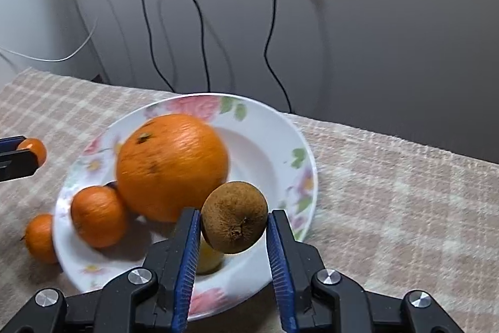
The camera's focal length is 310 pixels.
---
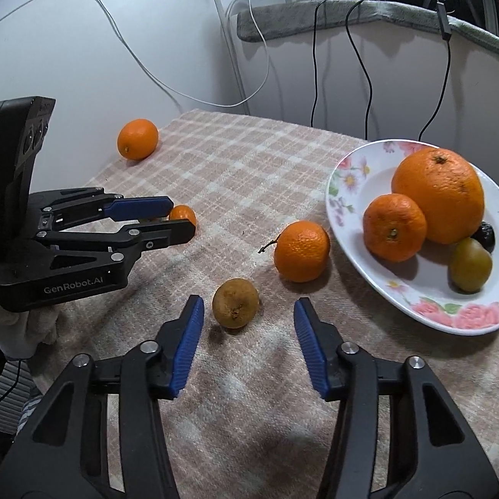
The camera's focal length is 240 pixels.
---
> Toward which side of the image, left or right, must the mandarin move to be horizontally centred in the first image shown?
Right
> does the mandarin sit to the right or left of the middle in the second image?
Right
